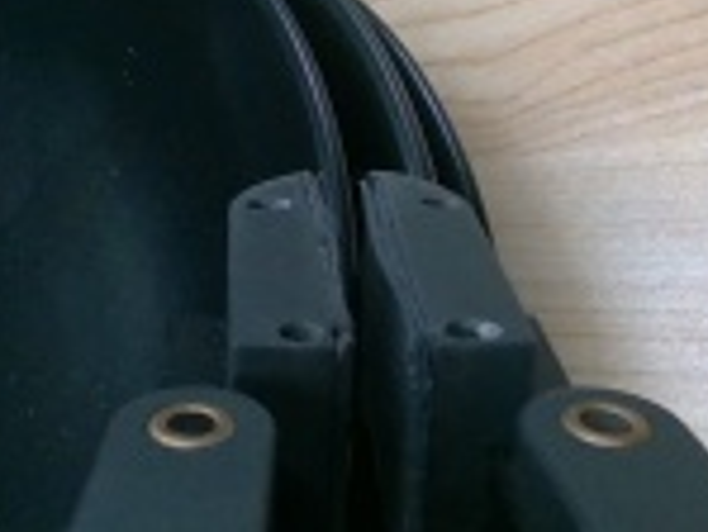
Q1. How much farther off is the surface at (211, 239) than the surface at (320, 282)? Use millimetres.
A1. The surface at (211, 239) sits deeper in the scene than the surface at (320, 282), by 71 mm.

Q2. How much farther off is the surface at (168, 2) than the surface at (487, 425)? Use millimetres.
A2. The surface at (168, 2) sits deeper in the scene than the surface at (487, 425), by 82 mm.

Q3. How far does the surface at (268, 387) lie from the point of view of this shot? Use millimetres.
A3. The surface at (268, 387) is at a depth of 77 mm.

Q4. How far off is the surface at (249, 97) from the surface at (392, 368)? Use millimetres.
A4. The surface at (392, 368) and the surface at (249, 97) sit about 69 mm from each other.

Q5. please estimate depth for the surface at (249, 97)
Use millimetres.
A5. From the viewpoint of this photo, the surface at (249, 97) is 142 mm away.

